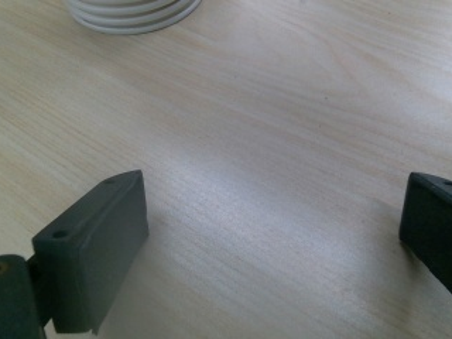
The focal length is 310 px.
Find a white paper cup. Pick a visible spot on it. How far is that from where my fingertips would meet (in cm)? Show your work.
Where the fingertips would meet: pixel (270, 187), depth: about 11.2 cm
White paper cup: pixel (115, 17), depth: about 14.0 cm
Ahead = object depth - fingertip depth = 14.0 - 11.2 = 2.8 cm
Right of the fingertips: about -6.9 cm
Down from the fingertips: about -7.6 cm
Total distance = sqrt(ahead^2 + right^2 + down^2) = sqrt(2.8^2 + (-6.9)^2 + (-7.6)^2) = 10.6 cm
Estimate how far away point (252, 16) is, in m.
0.153
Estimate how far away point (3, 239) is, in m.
0.100
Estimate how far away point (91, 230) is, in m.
0.062
